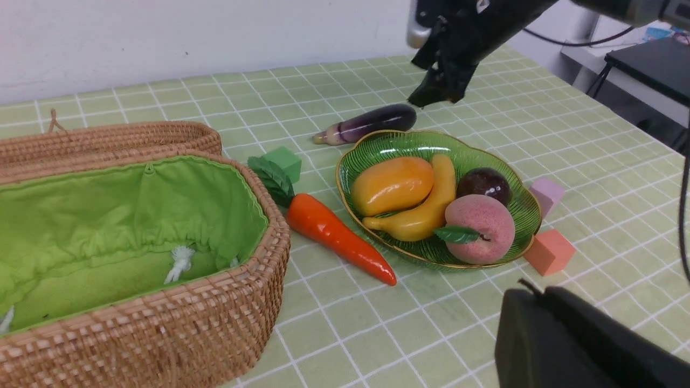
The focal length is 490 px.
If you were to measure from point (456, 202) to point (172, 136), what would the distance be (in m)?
0.329

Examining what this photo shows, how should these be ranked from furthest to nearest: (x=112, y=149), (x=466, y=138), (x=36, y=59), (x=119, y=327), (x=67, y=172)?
(x=466, y=138), (x=36, y=59), (x=112, y=149), (x=67, y=172), (x=119, y=327)

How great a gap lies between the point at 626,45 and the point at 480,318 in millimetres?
1025

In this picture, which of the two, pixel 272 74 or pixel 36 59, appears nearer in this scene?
pixel 36 59

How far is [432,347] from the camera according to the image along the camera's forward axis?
0.474 meters

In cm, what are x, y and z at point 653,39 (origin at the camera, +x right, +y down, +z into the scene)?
(78.0, -41.2, 125.4)

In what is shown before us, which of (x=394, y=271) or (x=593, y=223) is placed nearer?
(x=394, y=271)

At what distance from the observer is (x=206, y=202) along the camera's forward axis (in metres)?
0.445

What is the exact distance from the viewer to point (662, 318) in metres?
0.549

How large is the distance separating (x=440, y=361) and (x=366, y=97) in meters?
0.495

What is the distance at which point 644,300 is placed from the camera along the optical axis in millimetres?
565

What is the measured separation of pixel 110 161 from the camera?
0.394 metres

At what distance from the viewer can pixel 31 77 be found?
0.641m

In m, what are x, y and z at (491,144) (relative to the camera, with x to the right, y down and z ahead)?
(0.228, -0.089, 0.782)

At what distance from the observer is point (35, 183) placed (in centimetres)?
36.6

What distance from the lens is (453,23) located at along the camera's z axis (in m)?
0.532

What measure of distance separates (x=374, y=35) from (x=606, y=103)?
648 mm

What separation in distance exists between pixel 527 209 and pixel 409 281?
179 mm

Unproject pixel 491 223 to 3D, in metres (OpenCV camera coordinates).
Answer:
(0.146, 0.025, 0.499)

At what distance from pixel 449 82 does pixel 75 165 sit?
40.0cm

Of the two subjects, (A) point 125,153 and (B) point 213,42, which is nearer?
(A) point 125,153

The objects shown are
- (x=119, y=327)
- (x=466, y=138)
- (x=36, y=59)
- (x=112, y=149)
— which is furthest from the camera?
(x=466, y=138)

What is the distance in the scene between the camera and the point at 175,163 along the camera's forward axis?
0.416 m
